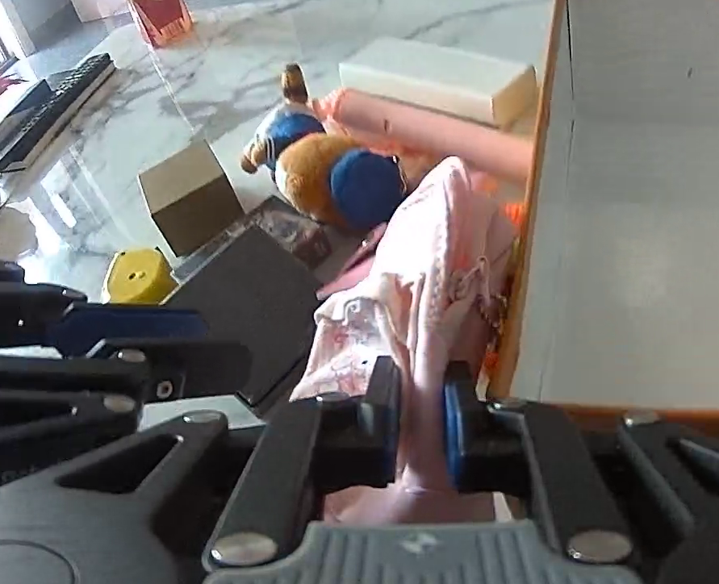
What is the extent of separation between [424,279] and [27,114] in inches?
27.09

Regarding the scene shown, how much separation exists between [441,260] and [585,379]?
0.518 feet

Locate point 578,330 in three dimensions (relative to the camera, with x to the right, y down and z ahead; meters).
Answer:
(0.108, 0.020, 0.288)

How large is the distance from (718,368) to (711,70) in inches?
7.84

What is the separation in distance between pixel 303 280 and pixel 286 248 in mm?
47

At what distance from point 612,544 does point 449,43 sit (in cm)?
53.1

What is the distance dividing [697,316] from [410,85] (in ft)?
0.876

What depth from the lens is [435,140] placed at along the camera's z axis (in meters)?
0.371

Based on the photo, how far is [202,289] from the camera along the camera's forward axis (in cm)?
31.7

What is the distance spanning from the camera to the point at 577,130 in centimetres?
38.1

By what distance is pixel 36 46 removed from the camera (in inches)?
92.10

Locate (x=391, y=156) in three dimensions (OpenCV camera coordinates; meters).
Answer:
(0.018, -0.079, 0.350)

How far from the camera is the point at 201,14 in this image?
2.502 ft

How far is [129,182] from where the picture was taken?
50.6 cm

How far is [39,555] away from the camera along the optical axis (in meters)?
0.055

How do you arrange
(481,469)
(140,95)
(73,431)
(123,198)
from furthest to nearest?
1. (140,95)
2. (123,198)
3. (73,431)
4. (481,469)

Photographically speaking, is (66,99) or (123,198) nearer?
(123,198)

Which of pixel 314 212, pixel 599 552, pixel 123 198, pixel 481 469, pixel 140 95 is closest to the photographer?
pixel 599 552

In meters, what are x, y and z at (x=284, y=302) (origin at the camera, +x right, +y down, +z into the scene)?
(-0.039, 0.005, 0.316)

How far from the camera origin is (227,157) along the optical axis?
484mm

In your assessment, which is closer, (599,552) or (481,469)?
(599,552)

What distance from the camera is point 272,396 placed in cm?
30.9

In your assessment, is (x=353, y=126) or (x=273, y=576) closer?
(x=273, y=576)
